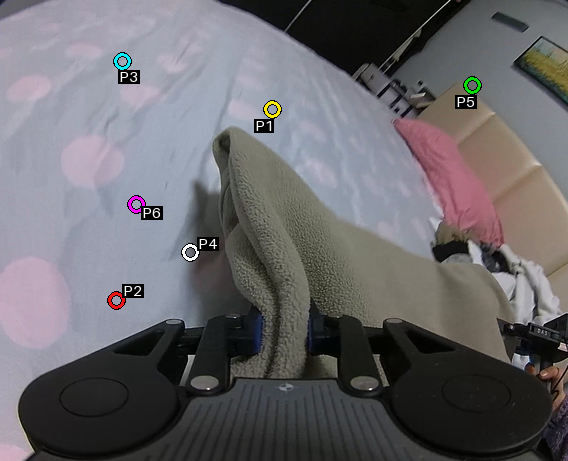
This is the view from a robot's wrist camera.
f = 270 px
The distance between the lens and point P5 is 134.2 centimetres.
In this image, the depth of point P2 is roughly 17.1 centimetres.
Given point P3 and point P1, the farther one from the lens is point P1.
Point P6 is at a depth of 22.2 centimetres.
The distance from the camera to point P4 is 23.2 centimetres.
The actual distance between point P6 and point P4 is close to 6.7 centimetres.
